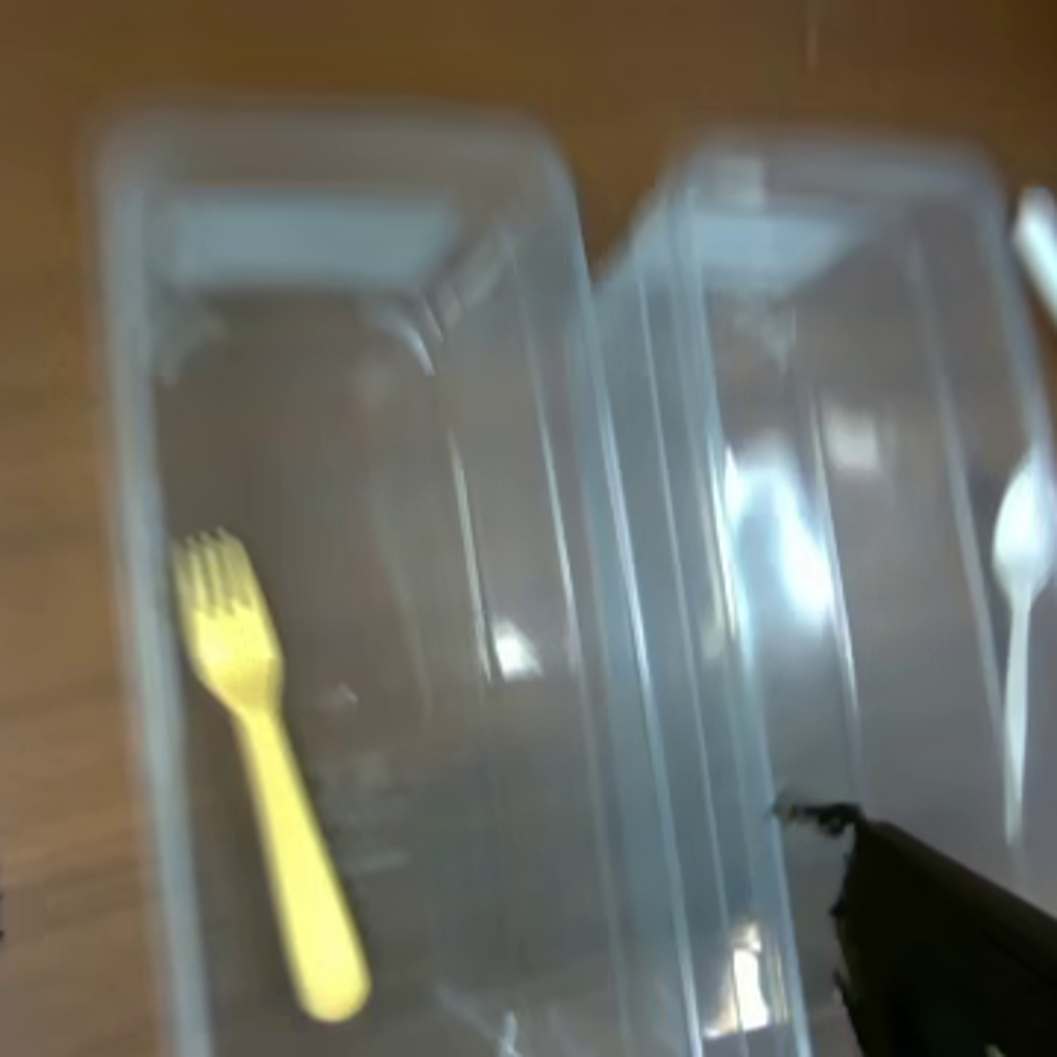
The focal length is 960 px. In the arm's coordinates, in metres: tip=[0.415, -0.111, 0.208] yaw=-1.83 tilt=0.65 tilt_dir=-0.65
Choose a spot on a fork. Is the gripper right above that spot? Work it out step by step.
Fork: pixel (233, 650)
Where the gripper would land: (217, 723)
Gap right in the image ≈ 0.003 m
Gap up in the image ≈ 0.024 m
Image right, in the arm's axes = (cos(yaw), sin(yaw)) = (cos(-1.83), sin(-1.83)) = (-0.256, -0.967)
Image up, in the arm's axes = (-sin(yaw), cos(yaw)) = (0.967, -0.256)
Move = gap right × image right + gap up × image up = 0.003 × (-0.256, -0.967) + 0.024 × (0.967, -0.256) = (0.022, -0.009) m
Goal = tip + move = (0.415, -0.111) + (0.022, -0.009) = (0.437, -0.120) m
Length of the move = √(0.022² + (-0.009)²) = 0.024 m
Lined up (within 0.02 m)? 0.024 ≥ 0.02, so no
